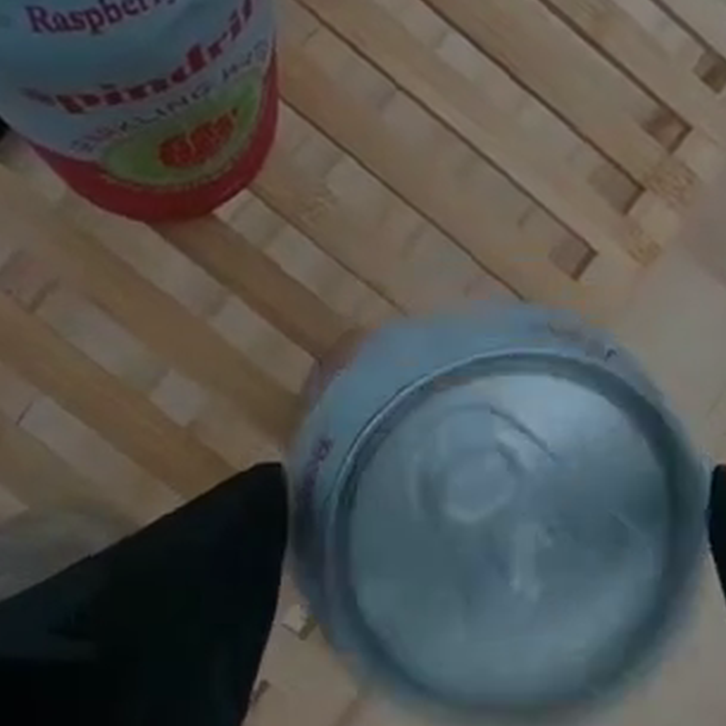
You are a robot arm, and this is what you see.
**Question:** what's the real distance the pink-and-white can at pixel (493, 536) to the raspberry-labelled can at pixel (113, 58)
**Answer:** 3.6 inches.

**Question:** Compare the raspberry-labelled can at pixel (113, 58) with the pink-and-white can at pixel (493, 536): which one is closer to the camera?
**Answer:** The pink-and-white can.

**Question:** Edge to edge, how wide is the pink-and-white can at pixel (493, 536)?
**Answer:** 2.2 inches.

